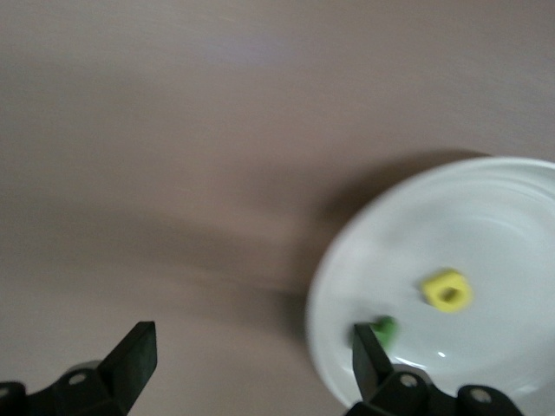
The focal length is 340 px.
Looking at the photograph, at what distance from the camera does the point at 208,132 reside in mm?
195

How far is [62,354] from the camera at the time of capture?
0.249m

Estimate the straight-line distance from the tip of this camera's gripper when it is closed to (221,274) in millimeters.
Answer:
68

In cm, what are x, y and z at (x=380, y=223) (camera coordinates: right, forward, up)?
(5.8, 19.3, -0.8)

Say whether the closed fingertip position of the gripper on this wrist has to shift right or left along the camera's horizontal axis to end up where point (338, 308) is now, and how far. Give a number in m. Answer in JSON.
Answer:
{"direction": "right", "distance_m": 0.048}

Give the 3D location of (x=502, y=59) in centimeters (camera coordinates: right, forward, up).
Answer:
(12.0, 17.8, 8.1)

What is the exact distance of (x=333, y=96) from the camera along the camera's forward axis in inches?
7.36

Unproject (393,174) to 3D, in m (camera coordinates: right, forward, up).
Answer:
(0.067, 0.199, 0.021)

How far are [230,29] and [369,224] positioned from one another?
130 mm

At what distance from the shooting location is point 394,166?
0.198 meters

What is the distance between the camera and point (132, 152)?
0.200m

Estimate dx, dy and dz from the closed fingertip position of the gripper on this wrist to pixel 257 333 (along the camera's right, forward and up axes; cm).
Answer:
(-0.5, 7.4, -2.8)

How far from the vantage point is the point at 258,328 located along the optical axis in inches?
9.32

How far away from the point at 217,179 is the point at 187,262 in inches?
2.38

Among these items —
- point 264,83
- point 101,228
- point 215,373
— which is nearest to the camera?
point 264,83

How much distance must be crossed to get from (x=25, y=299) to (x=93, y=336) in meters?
0.053

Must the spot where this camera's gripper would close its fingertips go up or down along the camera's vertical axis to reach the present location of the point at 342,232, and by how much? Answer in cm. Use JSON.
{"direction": "up", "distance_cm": 4.5}

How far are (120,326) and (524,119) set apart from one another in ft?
0.956

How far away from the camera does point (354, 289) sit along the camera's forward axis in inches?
8.42

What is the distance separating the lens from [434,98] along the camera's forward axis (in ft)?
0.608

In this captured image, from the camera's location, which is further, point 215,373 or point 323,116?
point 215,373

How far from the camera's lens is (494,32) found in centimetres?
17.5

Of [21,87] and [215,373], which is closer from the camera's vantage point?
[21,87]

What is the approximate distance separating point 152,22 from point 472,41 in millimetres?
171

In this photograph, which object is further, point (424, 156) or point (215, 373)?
point (215, 373)

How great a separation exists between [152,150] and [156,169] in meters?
0.012

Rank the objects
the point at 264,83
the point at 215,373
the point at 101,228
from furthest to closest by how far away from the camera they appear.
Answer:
the point at 215,373 → the point at 101,228 → the point at 264,83
